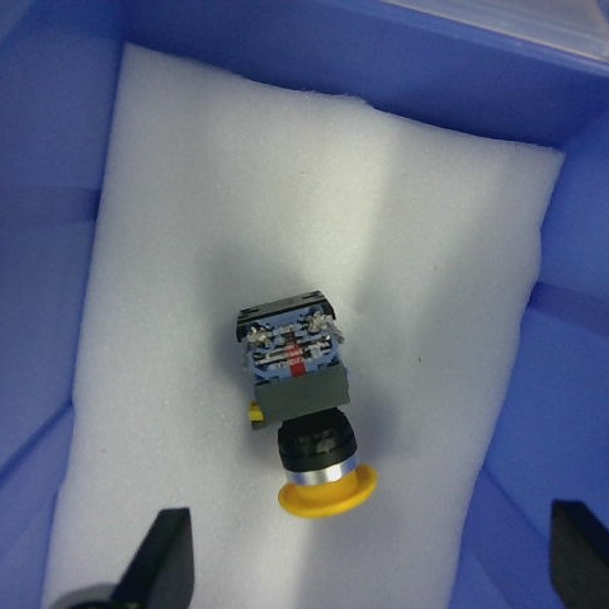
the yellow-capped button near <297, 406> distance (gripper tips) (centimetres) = 6
